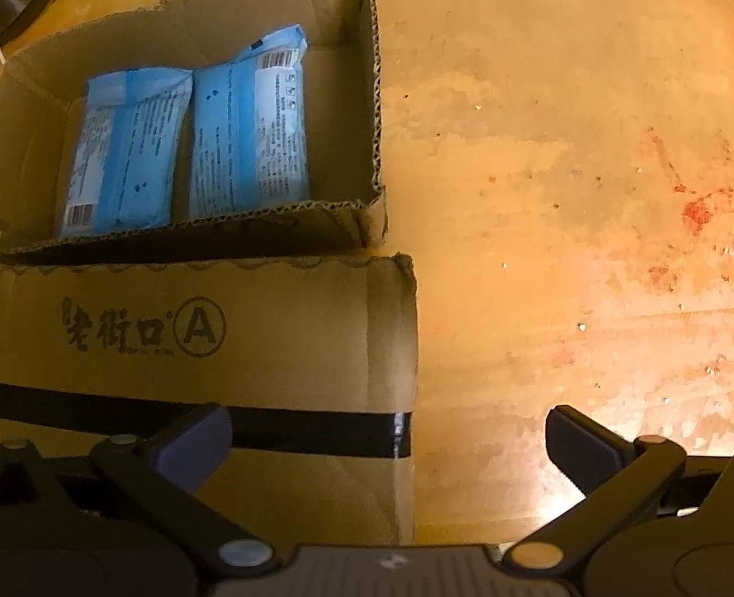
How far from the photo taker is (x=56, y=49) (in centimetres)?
22.9

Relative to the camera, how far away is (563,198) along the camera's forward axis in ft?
0.86

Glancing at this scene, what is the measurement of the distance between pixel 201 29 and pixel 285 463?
233 millimetres

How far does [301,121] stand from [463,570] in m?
0.24

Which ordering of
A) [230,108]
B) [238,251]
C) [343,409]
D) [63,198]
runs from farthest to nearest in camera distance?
1. [63,198]
2. [230,108]
3. [238,251]
4. [343,409]

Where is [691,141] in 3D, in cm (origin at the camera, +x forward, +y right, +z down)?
(25.8, 20.8, -10.1)

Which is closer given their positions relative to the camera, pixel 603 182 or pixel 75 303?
pixel 75 303

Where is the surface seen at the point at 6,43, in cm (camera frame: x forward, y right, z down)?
(30.3, -31.8, -21.8)

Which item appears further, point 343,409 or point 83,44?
point 83,44

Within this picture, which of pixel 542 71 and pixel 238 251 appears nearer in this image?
pixel 238 251

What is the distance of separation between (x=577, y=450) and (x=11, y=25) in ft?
1.49

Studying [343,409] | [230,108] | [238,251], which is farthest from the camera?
[230,108]

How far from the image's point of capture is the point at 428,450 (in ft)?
0.84

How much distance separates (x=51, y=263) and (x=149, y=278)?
0.243 feet

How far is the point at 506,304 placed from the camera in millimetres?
260

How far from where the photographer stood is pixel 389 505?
17.3 centimetres

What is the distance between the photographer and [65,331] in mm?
188

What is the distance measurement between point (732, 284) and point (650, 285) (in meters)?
0.07

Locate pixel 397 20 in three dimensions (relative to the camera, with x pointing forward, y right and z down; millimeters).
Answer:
(279, 18, -176)

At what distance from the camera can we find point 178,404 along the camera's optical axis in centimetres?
18.2

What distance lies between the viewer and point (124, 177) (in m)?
0.26

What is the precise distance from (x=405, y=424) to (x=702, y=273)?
21.3 centimetres

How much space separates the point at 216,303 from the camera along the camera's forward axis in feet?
0.60
